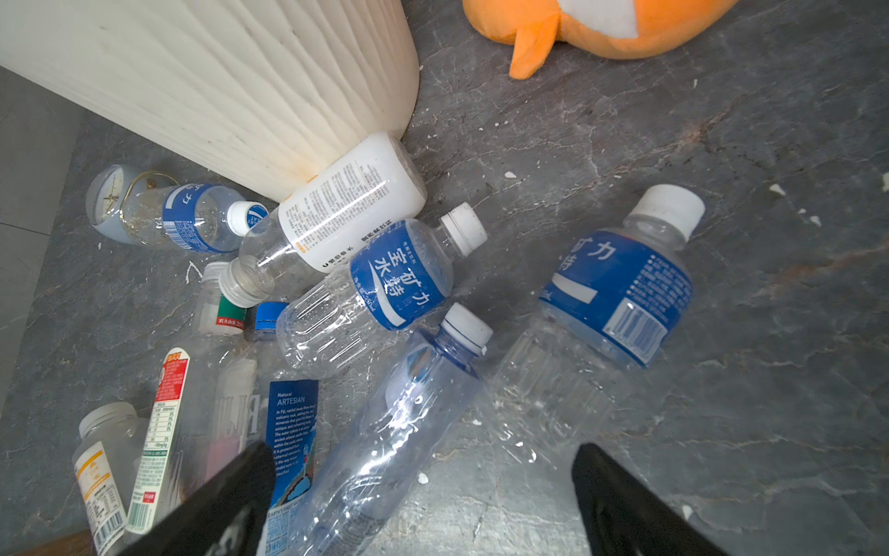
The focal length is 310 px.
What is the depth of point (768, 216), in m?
0.19
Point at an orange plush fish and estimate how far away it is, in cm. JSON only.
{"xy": [622, 29], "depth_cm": 18.4}
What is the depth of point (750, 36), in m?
0.21
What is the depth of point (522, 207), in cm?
24.2
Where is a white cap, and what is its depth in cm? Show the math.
Location: (671, 203)
Endpoints: (663, 220), (679, 187)
Apparent size = sqrt((679 - 663)^2 + (220 - 187)^2) = 37 px
Physical size: about 2.0 cm
Depth = focal length * physical size / apparent size = 310 * 2.0 / 37 = 16.8 cm
